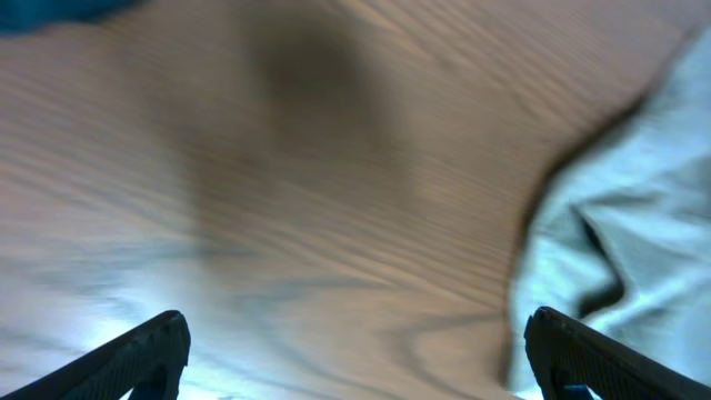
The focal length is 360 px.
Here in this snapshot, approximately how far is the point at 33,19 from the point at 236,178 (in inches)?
5.12

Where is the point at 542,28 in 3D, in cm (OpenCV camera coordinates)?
(17.5, -16.4, 33.9)

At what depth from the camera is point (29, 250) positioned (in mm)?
190

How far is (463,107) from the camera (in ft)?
0.99

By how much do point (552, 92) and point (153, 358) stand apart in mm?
374

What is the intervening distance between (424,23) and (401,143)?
102 mm

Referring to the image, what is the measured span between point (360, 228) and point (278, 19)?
0.15 metres

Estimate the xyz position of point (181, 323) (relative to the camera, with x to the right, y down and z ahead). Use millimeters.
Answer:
(-45, 32, 92)

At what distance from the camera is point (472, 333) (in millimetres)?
293

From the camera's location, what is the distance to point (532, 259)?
32.1 centimetres

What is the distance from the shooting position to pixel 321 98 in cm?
25.5

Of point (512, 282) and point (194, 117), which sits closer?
point (194, 117)

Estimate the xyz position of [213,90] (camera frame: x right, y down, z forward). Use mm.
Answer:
(-92, -70, 228)

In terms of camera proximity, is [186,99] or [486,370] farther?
[486,370]

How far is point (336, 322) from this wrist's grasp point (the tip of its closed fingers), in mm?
164

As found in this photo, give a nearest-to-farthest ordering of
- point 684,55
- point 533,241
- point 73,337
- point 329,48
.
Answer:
point 73,337 < point 329,48 < point 533,241 < point 684,55

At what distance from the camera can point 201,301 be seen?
0.22 meters

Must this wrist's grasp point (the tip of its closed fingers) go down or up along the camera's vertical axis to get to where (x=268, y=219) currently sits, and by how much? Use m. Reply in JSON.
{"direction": "up", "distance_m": 0.021}

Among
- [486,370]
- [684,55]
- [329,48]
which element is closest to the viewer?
[329,48]

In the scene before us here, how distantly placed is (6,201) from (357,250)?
201 millimetres

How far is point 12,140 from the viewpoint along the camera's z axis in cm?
19.0

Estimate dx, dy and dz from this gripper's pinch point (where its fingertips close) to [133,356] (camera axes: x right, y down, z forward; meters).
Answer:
(-0.045, -0.002, -0.023)

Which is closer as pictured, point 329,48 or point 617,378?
point 617,378

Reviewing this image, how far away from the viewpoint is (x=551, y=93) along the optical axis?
34.0 centimetres

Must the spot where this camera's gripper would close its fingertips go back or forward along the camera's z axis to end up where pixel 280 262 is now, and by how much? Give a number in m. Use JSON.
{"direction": "forward", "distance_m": 0.144}

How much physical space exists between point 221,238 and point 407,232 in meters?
0.13

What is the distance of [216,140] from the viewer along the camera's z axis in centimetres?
22.8
